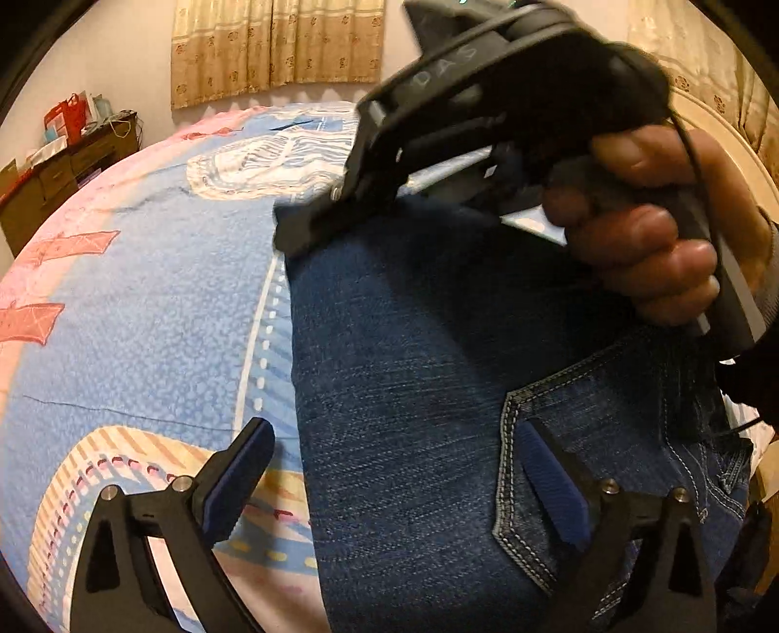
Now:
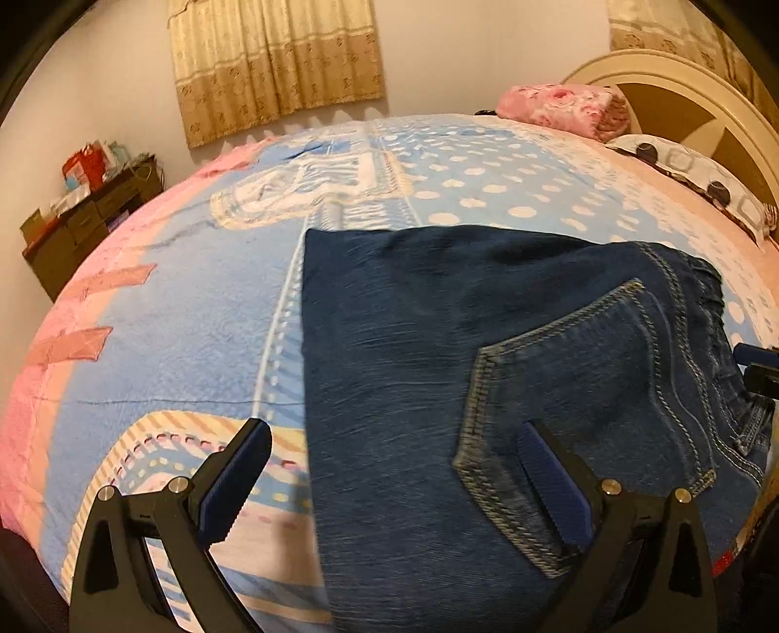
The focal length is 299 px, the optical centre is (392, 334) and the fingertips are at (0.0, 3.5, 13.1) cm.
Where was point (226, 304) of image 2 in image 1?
[196, 292]
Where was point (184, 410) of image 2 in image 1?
[144, 430]
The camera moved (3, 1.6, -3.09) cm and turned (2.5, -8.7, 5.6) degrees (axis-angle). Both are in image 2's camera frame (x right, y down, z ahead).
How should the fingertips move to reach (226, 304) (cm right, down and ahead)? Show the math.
Match in image 1: (196, 292)
Lens distortion: too large to triangulate
Depth ≈ 21.9 cm
Right of the camera ≈ -13.7 cm
Down from the camera ≈ -2.5 cm
Offset = (right, down, depth) - fingertips = (-13.7, -2.5, 21.9) - (0.0, 3.5, 13.1) = (-13.7, -6.0, 8.8) cm
Would the fingertips close on that exact spot? no
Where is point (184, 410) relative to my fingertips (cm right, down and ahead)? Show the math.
Match in image 1: (144, 430)
Lens distortion: too large to triangulate
Depth ≈ 15.1 cm
Right of the camera ≈ -13.1 cm
Down from the camera ≈ 4.8 cm
Offset = (right, down, depth) - fingertips = (-13.1, 4.8, 15.1) - (0.0, 3.5, 13.1) = (-13.1, 1.3, 2.0) cm
Would the fingertips close on that exact spot? no
